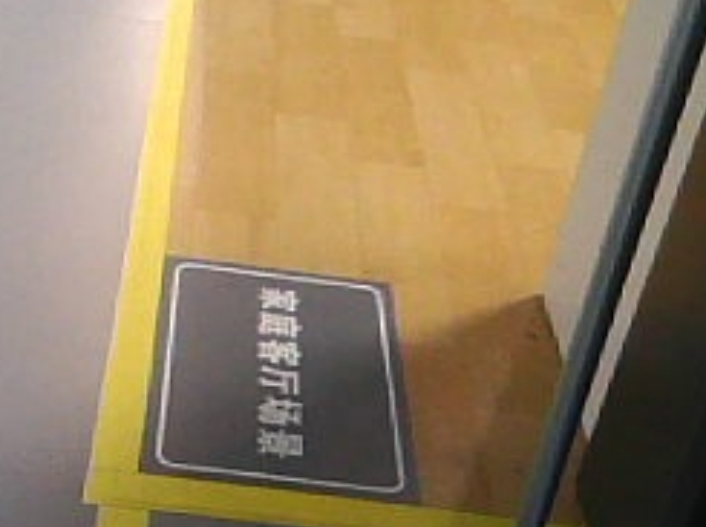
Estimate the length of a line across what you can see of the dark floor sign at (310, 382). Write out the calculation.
Physical span: about 29.1 cm
Edge pixels: (160, 364), (401, 393)
Span in the image = sqrt((401 - 160)^2 + (393 - 364)^2) = 243 px
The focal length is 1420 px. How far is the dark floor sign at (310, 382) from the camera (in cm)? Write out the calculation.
Depth = focal length * physical span / span in the image = 1420 * 29.1 / 243 = 170.0 cm
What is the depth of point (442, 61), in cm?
258.8
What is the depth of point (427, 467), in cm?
159.5
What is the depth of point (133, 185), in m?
2.069
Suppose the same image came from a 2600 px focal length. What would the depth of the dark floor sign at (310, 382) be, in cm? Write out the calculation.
Depth = focal length * physical span / span in the image = 2600 * 29.1 / 243 = 311.4 cm
